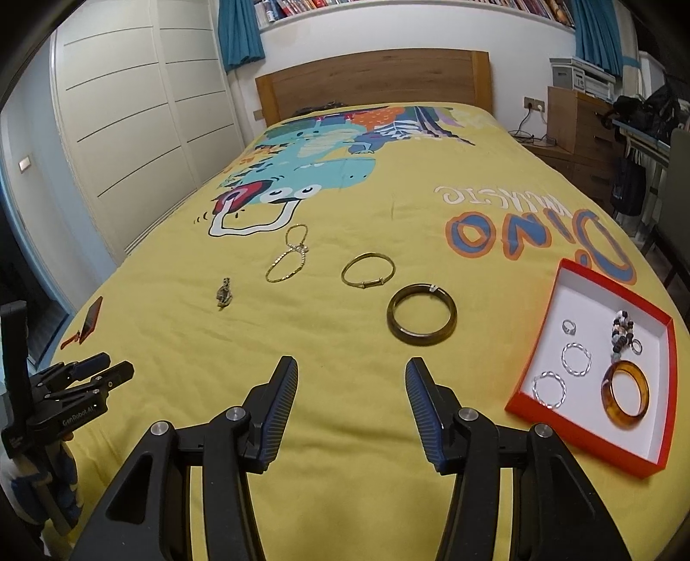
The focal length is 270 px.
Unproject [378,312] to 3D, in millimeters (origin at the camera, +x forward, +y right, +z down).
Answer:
(293, 30, 20)

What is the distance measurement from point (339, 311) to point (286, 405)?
214 mm

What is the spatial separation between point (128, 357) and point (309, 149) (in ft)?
3.173

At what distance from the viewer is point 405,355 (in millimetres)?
249

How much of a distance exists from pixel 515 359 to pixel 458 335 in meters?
0.067

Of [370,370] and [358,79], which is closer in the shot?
[370,370]

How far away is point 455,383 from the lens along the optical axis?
21.9cm

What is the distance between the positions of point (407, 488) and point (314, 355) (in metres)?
0.159

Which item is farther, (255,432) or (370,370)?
(370,370)

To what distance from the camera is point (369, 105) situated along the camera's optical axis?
1226 mm

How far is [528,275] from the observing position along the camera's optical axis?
11.53 inches

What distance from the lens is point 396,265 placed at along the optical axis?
1.131ft

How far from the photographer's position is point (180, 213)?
75.3 cm

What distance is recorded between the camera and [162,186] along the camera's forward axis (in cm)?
107.0

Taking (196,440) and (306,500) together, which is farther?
(306,500)

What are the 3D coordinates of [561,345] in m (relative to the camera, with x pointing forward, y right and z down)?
(0.218, 0.227, 0.055)

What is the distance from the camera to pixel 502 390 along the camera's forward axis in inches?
8.05

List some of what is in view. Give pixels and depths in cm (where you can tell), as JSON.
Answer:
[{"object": "amber bangle", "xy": [625, 399]}, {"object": "wooden dresser", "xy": [578, 121]}, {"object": "red box", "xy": [578, 436]}, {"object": "dark bangle", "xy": [421, 318]}, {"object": "wooden headboard", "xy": [375, 82], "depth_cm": 129.0}]
